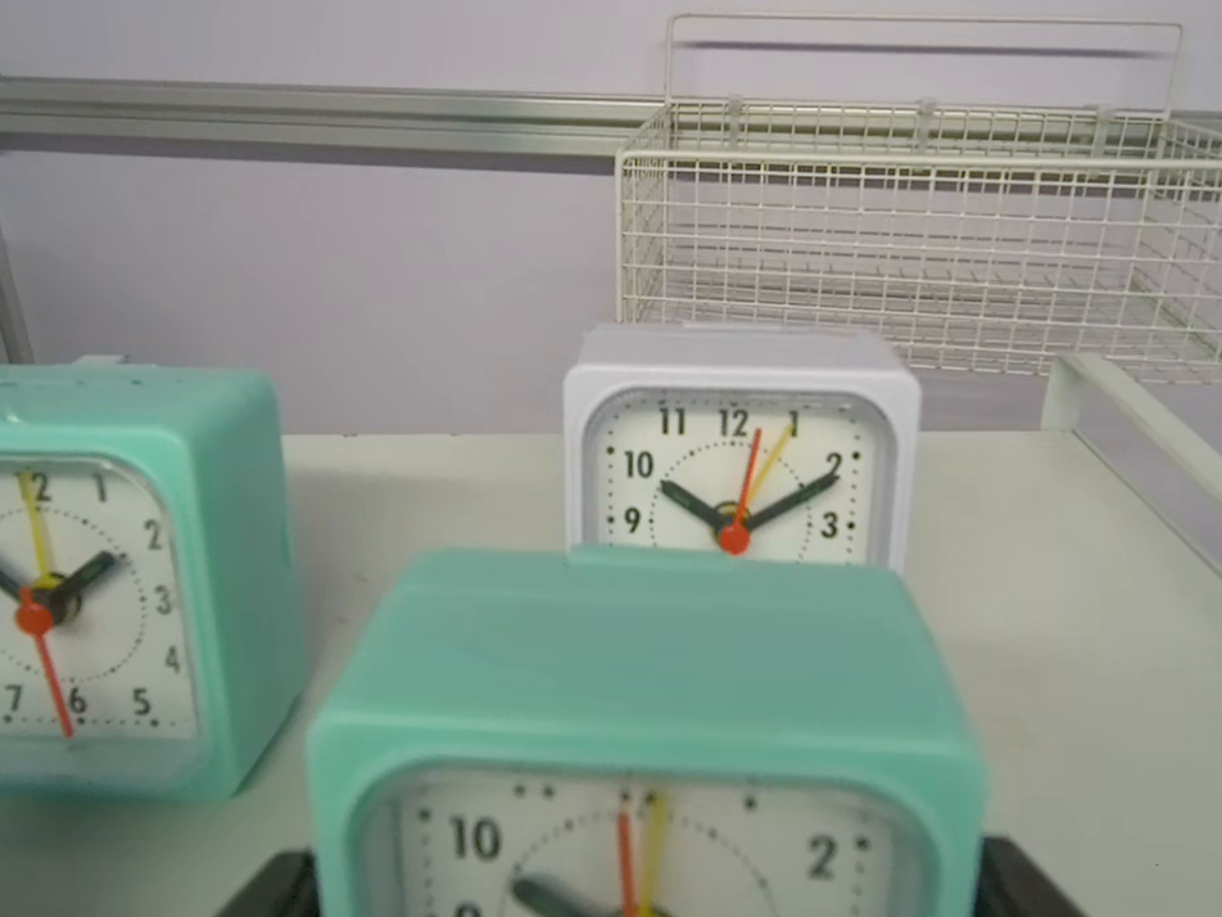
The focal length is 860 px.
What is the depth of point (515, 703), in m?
0.072
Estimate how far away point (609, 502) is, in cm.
15.4
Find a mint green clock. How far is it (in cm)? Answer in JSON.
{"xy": [645, 766], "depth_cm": 7.0}
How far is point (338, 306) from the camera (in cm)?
58.6
